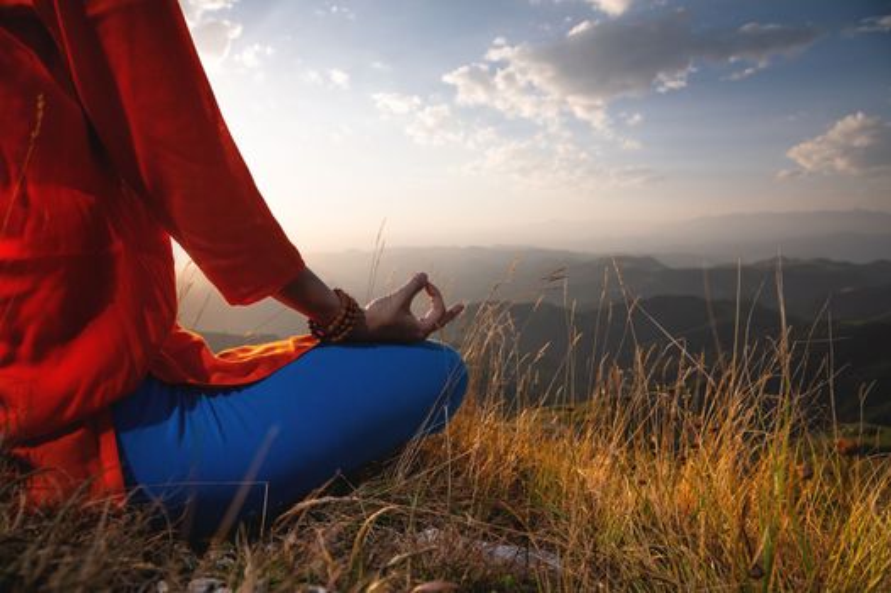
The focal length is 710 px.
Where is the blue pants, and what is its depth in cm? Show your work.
Location: (282, 427)
Edge pixels: (126, 471), (464, 376)
Size in the image = sqrt((464 - 126)^2 + (471 - 376)^2) = 351 px
True size ≈ 43.3 cm
Distance from the camera = focal length * true size / size in the image = 710 * 43.3 / 351 = 87.6 cm
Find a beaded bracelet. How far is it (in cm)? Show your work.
Location: (339, 321)
Edge pixels: (320, 339), (356, 302)
Size in the image = sqrt((356 - 320)^2 + (339 - 302)^2) = 52 px
True size ≈ 7.0 cm
Distance from the camera = focal length * true size / size in the image = 710 * 7.0 / 52 = 95.6 cm
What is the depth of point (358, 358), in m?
0.937
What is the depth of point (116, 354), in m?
0.776
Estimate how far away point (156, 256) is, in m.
0.843
